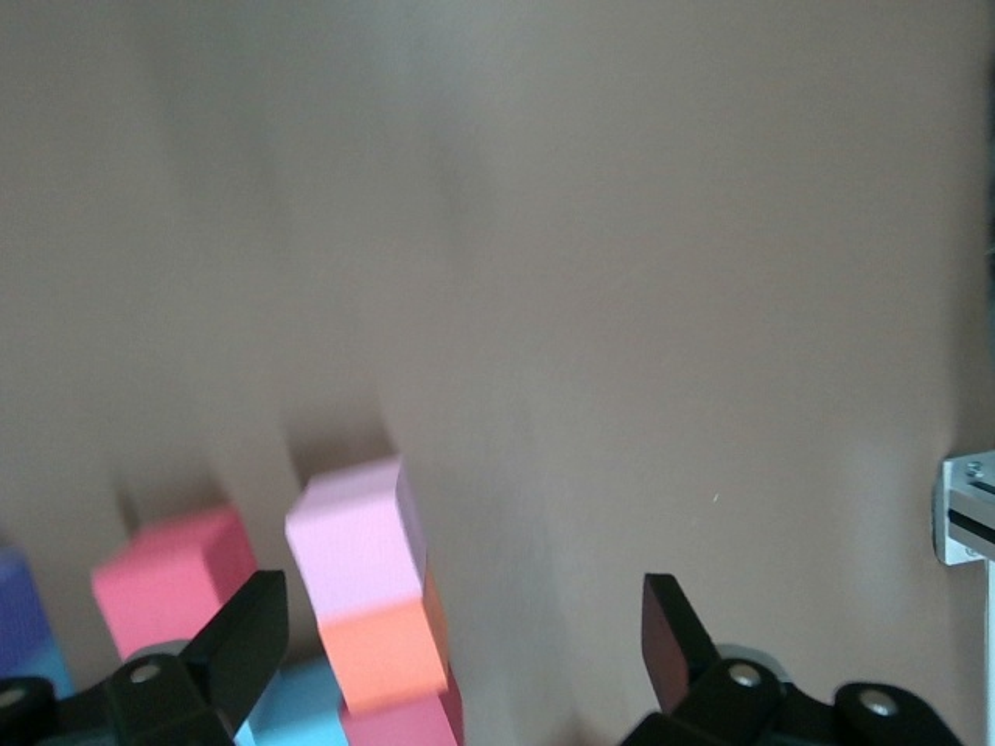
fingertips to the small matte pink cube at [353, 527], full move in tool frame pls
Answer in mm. left by 69mm; down by 30mm; forward by 152mm
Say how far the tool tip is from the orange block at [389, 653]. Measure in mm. about 196mm
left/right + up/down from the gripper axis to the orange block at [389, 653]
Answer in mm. left by 52mm; down by 103mm
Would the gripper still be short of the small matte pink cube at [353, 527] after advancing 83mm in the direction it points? yes
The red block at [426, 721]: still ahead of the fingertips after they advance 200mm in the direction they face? no
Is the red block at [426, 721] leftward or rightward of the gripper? left
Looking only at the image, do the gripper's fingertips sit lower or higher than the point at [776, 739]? higher
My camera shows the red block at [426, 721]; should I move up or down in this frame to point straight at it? down
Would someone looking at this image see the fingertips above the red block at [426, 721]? yes
